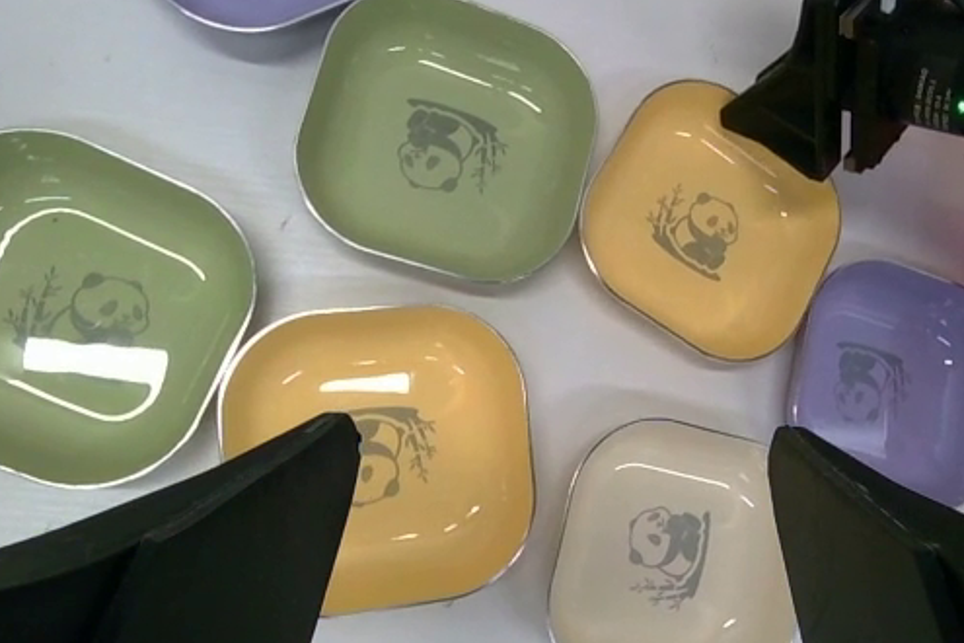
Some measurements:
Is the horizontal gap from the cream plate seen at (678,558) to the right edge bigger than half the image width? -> No
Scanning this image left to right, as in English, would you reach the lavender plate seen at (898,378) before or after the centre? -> After
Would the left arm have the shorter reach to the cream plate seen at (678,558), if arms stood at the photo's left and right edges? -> No
